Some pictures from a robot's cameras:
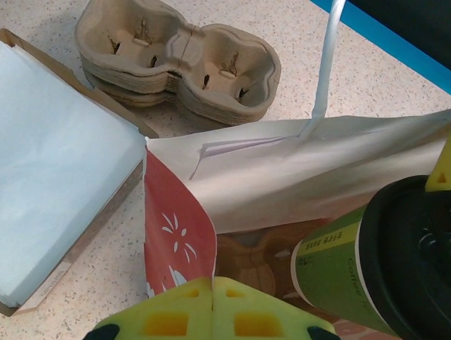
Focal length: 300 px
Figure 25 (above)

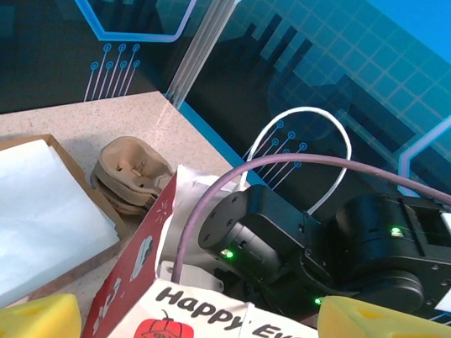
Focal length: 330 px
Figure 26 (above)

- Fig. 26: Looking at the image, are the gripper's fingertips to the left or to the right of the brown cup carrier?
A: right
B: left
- A
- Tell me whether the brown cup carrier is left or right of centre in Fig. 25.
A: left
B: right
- A
